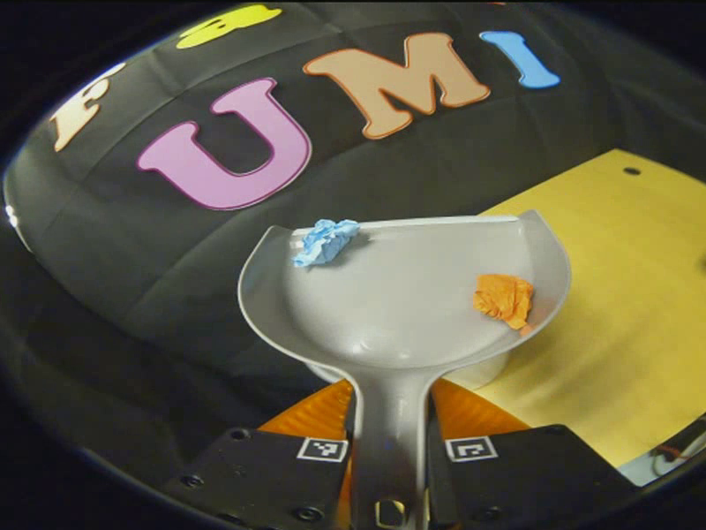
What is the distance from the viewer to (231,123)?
1.332ft

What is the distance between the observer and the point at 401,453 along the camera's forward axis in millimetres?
80

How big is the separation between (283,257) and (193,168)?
39.5 cm

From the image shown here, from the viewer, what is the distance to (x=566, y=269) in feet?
0.38

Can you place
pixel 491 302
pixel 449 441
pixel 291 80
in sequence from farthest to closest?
pixel 291 80 > pixel 491 302 > pixel 449 441

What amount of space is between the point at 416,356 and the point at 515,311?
61mm

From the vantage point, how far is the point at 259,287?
0.554 ft

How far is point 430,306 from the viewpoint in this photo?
154mm

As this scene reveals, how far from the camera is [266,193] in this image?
0.48 meters

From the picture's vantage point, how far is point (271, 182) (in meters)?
0.47

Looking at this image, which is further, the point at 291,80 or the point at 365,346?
the point at 291,80

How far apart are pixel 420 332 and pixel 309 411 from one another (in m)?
0.08

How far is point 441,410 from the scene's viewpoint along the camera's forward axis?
0.09m

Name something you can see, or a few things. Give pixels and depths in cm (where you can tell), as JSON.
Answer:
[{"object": "grey dustpan", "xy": [404, 308], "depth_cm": 15.7}, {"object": "crumpled blue paper", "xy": [325, 240], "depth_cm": 18.7}, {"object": "white ribbed bin", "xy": [485, 370]}]

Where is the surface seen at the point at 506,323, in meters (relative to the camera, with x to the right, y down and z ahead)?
(0.082, 0.036, 0.132)

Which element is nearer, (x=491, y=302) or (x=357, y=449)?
(x=357, y=449)

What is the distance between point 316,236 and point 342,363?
4.03 inches

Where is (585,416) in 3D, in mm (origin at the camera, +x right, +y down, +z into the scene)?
(282, 215, 211)
